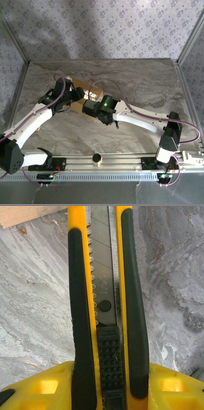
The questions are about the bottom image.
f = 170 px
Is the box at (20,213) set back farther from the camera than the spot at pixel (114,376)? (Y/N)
Y
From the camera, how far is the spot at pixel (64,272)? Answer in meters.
approximately 0.250 meters
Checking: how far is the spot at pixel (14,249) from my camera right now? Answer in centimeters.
approximately 21.7 centimeters
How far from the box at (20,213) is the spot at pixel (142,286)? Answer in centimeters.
approximately 22.3 centimeters
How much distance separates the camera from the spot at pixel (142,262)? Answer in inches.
approximately 12.0 inches
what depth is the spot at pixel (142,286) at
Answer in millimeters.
approximately 316 millimeters
